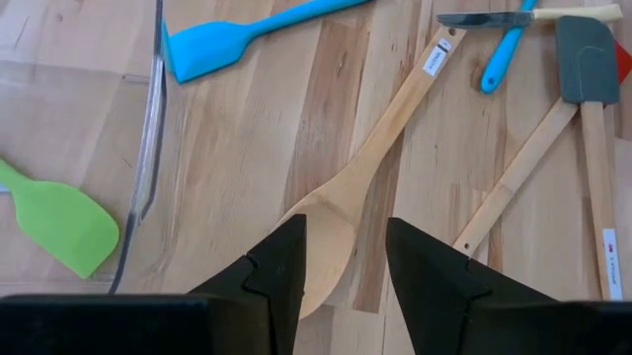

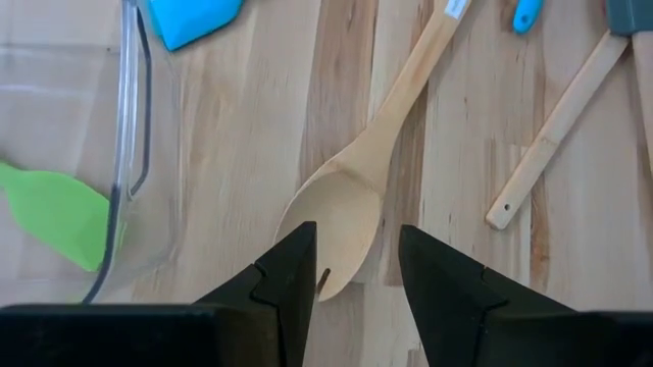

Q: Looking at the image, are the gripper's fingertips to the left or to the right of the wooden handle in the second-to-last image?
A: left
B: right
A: A
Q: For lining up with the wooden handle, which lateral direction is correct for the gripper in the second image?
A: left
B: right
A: B
